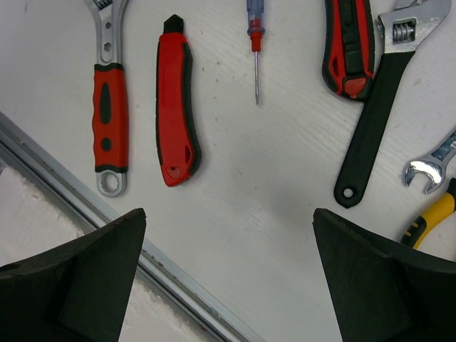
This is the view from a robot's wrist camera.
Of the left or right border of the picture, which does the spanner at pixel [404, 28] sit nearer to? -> right
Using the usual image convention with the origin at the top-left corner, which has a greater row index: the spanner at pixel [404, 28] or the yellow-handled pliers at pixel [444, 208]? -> the yellow-handled pliers
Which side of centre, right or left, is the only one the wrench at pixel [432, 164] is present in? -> right
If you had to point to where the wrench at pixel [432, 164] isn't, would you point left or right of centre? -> left
